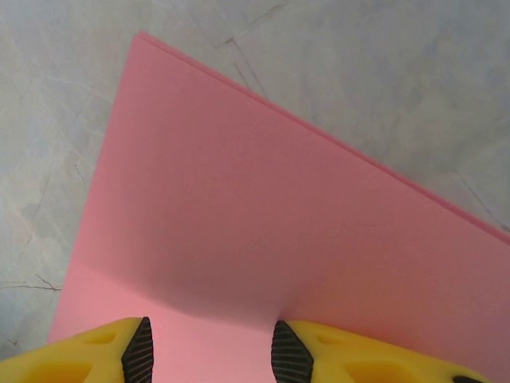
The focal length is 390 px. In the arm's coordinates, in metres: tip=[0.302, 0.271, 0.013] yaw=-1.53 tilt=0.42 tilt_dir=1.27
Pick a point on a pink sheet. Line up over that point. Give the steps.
Pink sheet: at (231, 219)
Going straight down, the gripper lands at: (223, 326)
Gap right in the picture ~ 0.002 m
Gap up in the picture ~ 0.029 m
Picture right, in the arm's axes = (cos(yaw), sin(yaw)) = (cos(-1.53), sin(-1.53)) = (0.041, -0.999)
Picture up, in the arm's axes = (-sin(yaw), cos(yaw)) = (0.999, 0.041)
Move = gap right * picture right + gap up * picture up = 0.002 * (0.041, -0.999) + 0.029 * (0.999, 0.041) = (0.029, -0.001) m
New position = tip + move = (0.302, 0.271) + (0.029, -0.001) = (0.331, 0.270) m
Distance to move = sqrt(0.029**2 + (-0.001)**2) = 0.029 m
Lined up before the move (within 0.02 m)? 0.029 >= 0.02, so no
